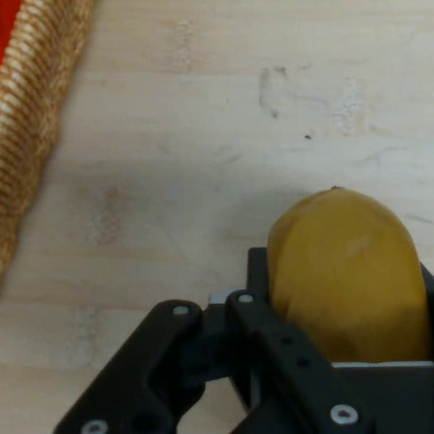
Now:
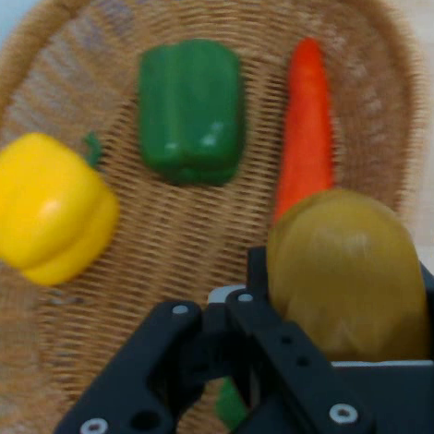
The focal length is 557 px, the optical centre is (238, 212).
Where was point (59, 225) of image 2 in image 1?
out of view
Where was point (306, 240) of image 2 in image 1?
moved
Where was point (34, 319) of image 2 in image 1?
out of view
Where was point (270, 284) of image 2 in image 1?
moved
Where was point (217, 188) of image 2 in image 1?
out of view
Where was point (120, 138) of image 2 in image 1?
out of view
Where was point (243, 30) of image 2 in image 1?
out of view
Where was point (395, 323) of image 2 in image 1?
moved
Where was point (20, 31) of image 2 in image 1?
out of view
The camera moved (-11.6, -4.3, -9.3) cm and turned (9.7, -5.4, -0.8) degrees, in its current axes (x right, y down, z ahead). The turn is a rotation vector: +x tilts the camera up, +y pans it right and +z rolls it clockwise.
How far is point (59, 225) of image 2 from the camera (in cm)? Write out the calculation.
Same point in image 1: out of view, so can't triangulate
Depth ≈ 30.1 cm
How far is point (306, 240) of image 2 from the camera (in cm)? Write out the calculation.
Same point in image 1: it moved, so can't triangulate
Depth ≈ 15.2 cm
